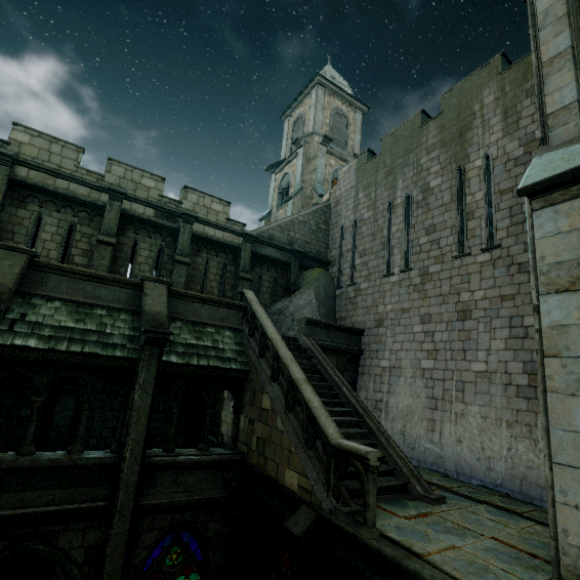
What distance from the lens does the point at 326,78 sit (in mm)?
27078

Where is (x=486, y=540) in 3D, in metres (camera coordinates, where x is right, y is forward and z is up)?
(3.40, 5.65, -4.35)

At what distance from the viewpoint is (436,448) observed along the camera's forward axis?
1024cm

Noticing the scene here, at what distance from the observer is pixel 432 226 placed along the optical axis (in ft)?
43.2

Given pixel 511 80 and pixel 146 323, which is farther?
pixel 511 80

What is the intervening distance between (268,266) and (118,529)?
38.1 ft

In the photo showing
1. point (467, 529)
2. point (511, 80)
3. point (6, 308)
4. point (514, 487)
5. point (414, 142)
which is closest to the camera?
point (467, 529)

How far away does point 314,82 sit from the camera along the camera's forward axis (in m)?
27.2

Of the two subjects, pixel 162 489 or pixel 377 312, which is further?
pixel 377 312

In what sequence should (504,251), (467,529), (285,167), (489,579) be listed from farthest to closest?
1. (285,167)
2. (504,251)
3. (467,529)
4. (489,579)

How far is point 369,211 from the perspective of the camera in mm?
16460

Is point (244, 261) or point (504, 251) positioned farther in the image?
point (244, 261)

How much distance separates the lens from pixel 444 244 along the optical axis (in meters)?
12.6

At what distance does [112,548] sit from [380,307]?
38.8 ft

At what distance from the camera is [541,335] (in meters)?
5.48

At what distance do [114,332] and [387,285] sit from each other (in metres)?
10.7

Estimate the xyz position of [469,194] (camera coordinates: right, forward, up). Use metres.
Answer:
(6.43, 12.19, 3.41)

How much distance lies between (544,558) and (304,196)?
2224 centimetres

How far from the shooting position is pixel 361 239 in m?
16.5

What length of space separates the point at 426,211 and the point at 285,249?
6.60 metres

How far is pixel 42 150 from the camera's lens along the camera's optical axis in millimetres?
11603

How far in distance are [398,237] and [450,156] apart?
3.54m

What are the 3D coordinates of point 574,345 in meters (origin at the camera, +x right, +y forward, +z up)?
(4.30, 5.12, -0.86)
